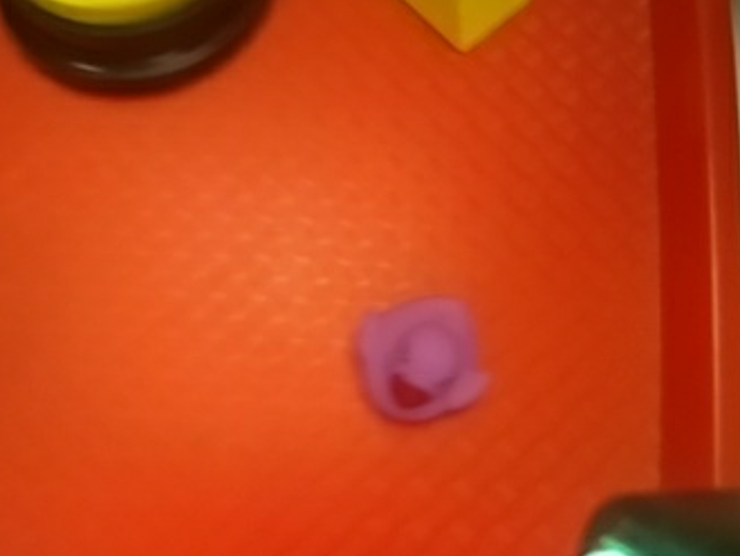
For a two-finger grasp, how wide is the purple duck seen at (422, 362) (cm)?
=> 4.0 cm
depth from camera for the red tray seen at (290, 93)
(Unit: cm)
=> 25.2 cm
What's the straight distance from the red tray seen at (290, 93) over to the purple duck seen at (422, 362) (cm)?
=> 10.3 cm
